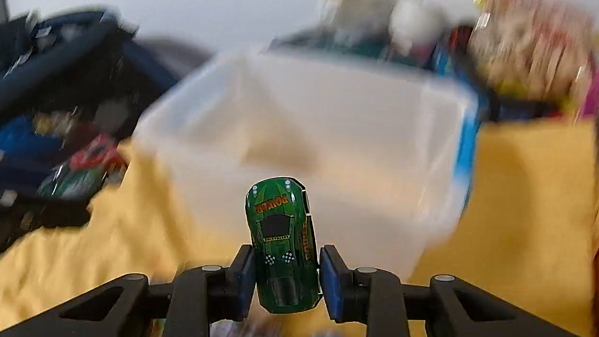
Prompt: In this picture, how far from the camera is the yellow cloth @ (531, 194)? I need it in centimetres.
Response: About 32.9 centimetres.

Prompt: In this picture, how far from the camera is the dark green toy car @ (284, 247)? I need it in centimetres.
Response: About 13.0 centimetres.

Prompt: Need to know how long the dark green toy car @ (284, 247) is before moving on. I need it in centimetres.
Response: About 5.3 centimetres.

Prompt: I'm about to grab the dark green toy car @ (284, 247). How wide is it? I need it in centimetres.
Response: About 2.3 centimetres.

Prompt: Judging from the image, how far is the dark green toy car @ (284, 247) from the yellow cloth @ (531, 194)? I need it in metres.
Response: About 0.335 metres.

